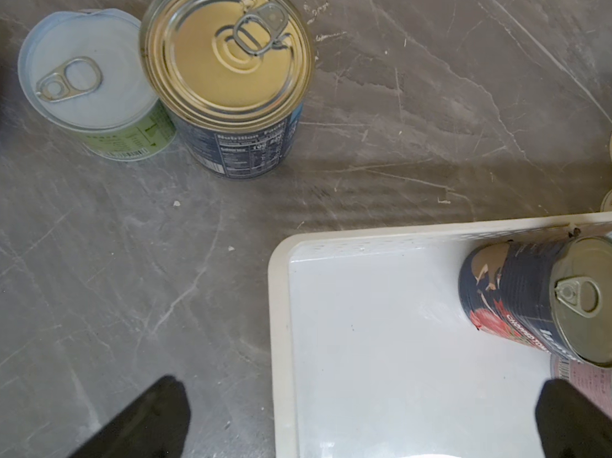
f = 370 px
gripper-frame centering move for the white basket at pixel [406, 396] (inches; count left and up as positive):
-1.6, -7.0
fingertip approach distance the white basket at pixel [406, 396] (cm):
12.8
